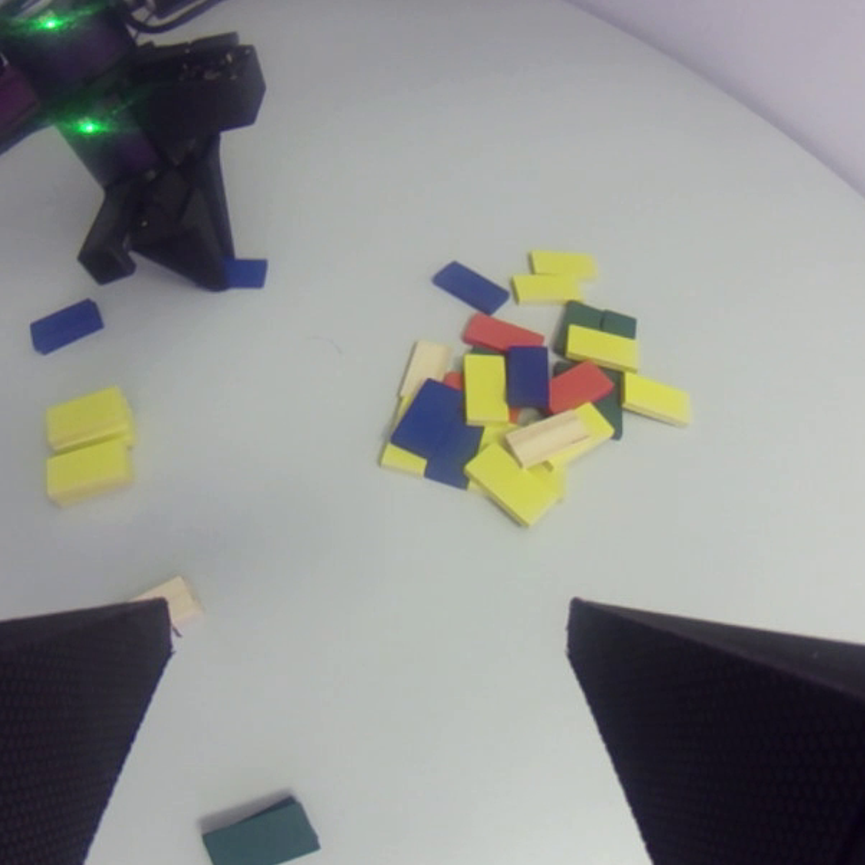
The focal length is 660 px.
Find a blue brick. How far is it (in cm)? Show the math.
Location: (482, 295)
Edge pixels: (440, 271), (502, 305)
Size in pixels = sqrt((502 - 440)^2 + (305 - 271)^2) = 71 px
Physical size ≈ 4.3 cm
Distance from the camera = focal length * physical size / size in pixels = 660 * 4.3 / 71 = 40.0 cm
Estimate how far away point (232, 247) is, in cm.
39.2
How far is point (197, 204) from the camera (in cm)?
32.2
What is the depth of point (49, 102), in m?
0.250
